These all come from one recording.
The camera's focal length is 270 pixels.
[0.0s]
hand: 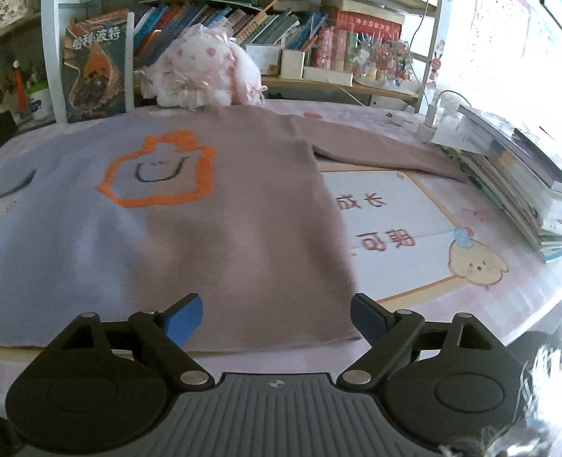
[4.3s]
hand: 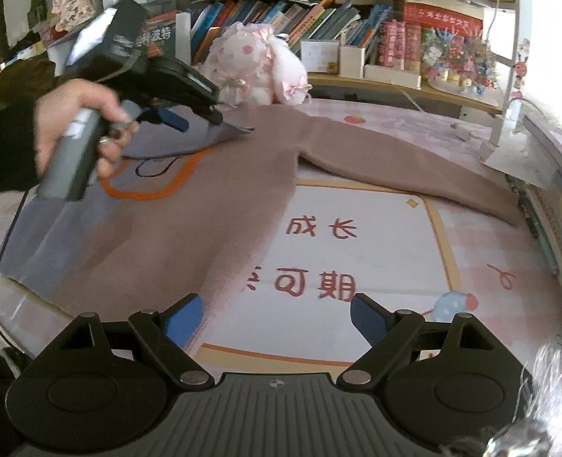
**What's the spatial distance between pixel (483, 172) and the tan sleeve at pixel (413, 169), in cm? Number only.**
13.4

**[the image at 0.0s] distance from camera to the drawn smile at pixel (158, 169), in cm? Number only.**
29.9

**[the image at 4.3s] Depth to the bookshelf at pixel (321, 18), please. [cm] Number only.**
47.9

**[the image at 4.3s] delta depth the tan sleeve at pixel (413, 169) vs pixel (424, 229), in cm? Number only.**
6.3

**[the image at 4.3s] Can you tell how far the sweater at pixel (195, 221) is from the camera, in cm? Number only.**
25.0

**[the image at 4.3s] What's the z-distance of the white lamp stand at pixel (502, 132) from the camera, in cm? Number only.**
29.8

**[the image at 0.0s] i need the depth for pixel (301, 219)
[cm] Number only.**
25.4

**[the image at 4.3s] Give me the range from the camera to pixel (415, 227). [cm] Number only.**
24.4

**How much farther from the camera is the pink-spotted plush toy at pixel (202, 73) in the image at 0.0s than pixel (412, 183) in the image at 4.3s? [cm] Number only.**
15.3

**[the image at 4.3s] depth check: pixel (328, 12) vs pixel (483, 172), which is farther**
pixel (328, 12)

